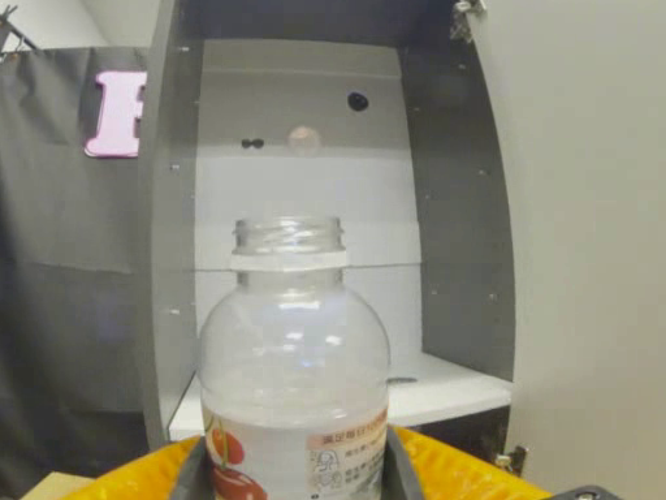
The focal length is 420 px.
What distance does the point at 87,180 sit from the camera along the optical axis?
1.036 meters

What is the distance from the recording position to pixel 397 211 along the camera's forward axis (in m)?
0.720

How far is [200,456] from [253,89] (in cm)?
70.8

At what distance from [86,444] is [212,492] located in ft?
3.355

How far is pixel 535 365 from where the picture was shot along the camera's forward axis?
381 mm

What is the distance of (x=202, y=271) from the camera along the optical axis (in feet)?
2.070

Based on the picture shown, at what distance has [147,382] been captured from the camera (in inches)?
13.10

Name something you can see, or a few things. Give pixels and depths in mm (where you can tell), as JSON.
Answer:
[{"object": "cabinet", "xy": [180, 172]}, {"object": "bottle", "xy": [294, 419], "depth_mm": 108}]

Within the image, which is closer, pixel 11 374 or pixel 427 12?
pixel 427 12

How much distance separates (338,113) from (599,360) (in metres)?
0.618

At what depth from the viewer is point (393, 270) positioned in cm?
70.6

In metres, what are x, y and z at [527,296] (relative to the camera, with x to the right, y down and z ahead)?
(0.208, 0.059, 0.407)

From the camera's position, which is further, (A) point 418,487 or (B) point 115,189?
(B) point 115,189

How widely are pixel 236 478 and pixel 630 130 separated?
360 millimetres

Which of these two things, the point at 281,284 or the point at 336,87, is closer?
the point at 281,284

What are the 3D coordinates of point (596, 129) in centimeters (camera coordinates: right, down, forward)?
(23.5, -11.0, 29.7)

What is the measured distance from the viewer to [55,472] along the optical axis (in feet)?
2.517

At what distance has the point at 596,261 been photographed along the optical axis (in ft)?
1.016
